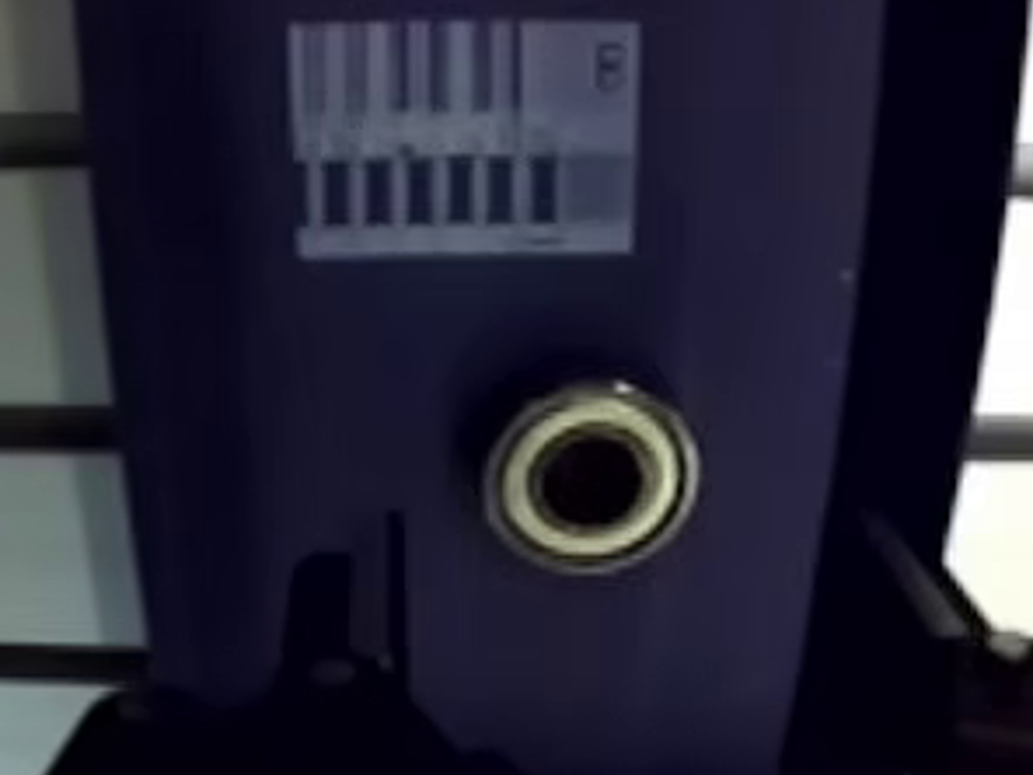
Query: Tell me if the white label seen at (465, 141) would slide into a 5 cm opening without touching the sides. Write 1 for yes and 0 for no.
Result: 1
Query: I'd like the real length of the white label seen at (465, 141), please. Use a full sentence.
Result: The estimate for the length of the white label seen at (465, 141) is 5.0 cm.
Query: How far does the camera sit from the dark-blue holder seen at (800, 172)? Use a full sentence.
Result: The distance between the camera and the dark-blue holder seen at (800, 172) comes out to 19.4 cm.
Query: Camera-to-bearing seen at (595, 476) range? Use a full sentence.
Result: The range from the camera to the bearing seen at (595, 476) is 21.1 cm.
